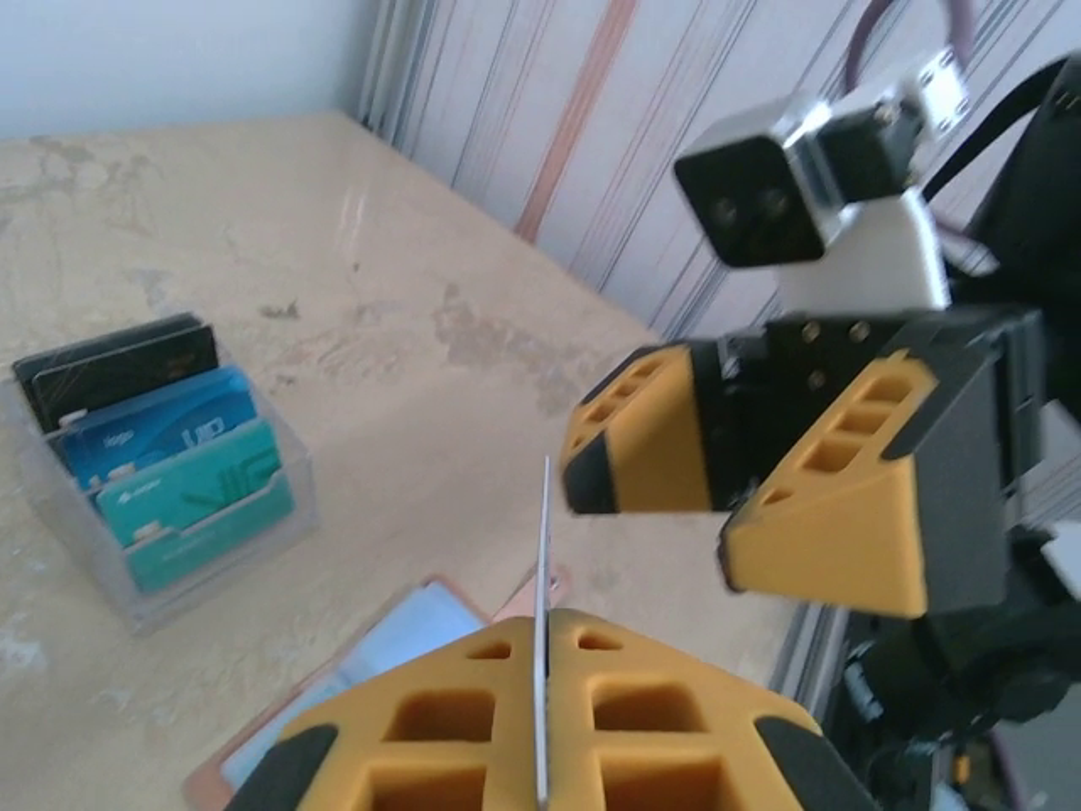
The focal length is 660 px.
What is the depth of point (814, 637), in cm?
46.6
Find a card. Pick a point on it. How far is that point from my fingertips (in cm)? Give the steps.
Where the fingertips would meet: pixel (539, 641), depth ≈ 9.4 cm
Card: pixel (122, 438), depth ≈ 31.1 cm
Ahead = object depth - fingertip depth = 31.1 - 9.4 = 21.7 cm
Right of the fingertips ≈ -19.7 cm
Down from the fingertips ≈ -1.7 cm
Straight-line distance = sqrt(ahead^2 + right^2 + down^2) = sqrt(21.7^2 + (-19.7)^2 + (-1.7)^2) = 29.4 cm
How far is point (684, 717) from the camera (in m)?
0.069
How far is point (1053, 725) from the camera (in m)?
0.478
